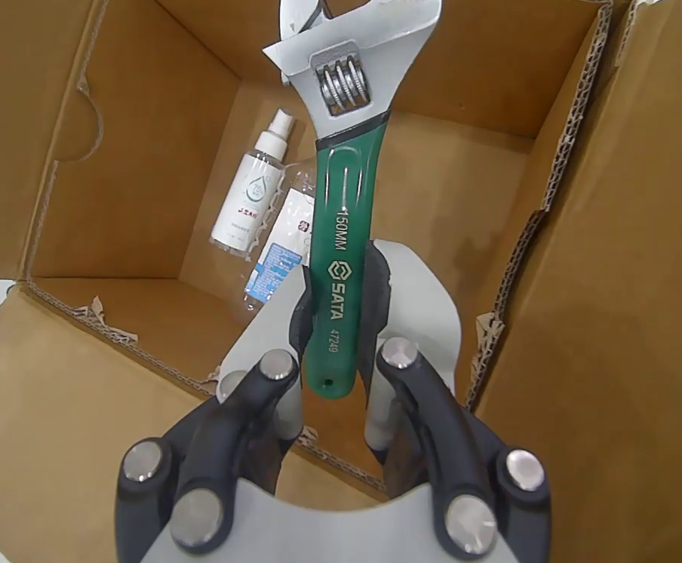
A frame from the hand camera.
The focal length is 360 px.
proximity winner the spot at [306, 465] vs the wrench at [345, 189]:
the wrench at [345, 189]
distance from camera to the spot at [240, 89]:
14.2 in
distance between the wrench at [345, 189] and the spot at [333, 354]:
2.3 in
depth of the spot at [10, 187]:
8.7 in
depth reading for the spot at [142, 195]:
12.0 in
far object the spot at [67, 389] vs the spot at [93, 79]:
the spot at [93, 79]
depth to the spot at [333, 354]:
5.2 in
